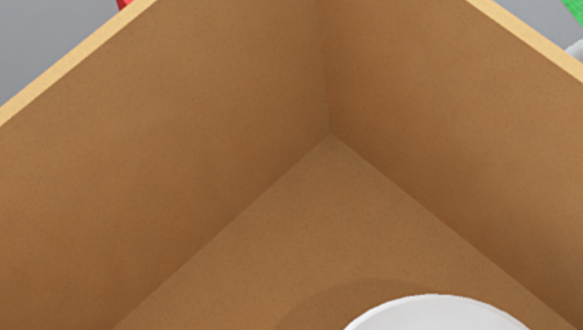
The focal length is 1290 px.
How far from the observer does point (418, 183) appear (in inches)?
29.20

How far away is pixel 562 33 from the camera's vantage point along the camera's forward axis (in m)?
0.818

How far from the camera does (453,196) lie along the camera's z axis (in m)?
0.716

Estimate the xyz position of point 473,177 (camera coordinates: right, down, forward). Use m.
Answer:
(0.097, 0.007, 0.680)

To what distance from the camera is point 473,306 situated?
62.8 cm

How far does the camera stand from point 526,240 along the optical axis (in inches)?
26.85

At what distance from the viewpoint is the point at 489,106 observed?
0.613 metres

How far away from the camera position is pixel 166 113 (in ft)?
2.102

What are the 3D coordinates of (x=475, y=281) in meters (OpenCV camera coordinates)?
(0.105, 0.067, 0.732)

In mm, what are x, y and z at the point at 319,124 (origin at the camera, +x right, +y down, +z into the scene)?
(17, -24, 775)

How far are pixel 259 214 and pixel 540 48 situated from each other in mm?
265

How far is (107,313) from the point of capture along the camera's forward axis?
72.2 cm

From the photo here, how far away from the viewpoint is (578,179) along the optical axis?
23.40 inches
